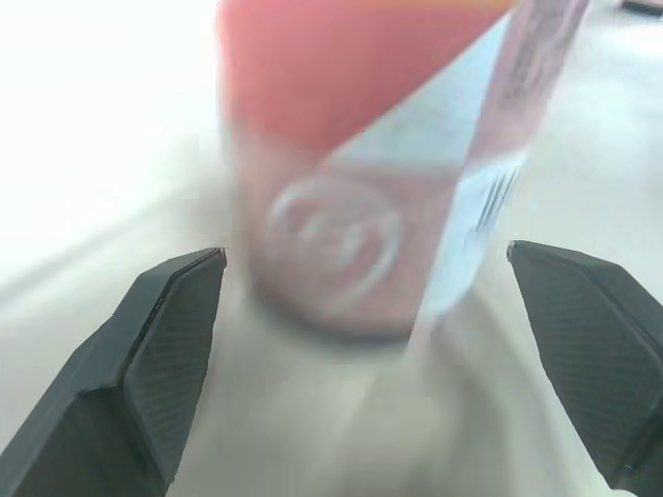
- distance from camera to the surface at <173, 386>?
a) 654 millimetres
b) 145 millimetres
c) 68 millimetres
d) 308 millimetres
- c
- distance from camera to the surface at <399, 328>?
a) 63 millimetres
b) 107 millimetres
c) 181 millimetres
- b
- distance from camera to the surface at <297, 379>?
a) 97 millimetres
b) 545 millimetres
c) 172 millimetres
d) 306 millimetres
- a
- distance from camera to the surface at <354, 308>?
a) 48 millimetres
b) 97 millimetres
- b
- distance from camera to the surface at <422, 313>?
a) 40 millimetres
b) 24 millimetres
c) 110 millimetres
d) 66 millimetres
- c
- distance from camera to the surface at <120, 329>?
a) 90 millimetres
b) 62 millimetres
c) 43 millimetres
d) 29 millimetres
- b
